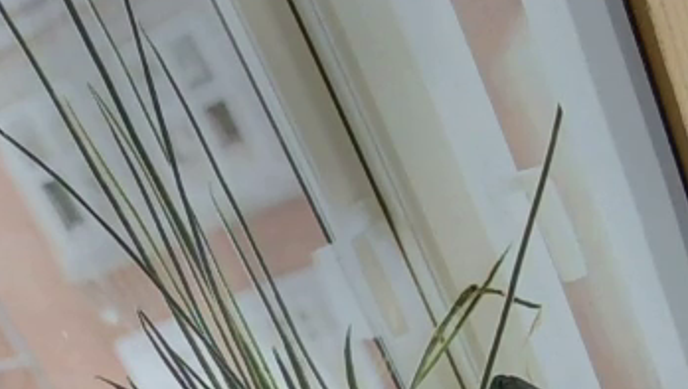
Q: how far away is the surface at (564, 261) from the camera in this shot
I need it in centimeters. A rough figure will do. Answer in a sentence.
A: The surface at (564, 261) has a depth from the camera of 19 cm.
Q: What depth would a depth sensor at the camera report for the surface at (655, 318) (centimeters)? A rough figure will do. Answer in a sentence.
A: The distance from the camera to the surface at (655, 318) is 19 cm.
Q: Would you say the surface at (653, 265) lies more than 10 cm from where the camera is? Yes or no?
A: yes
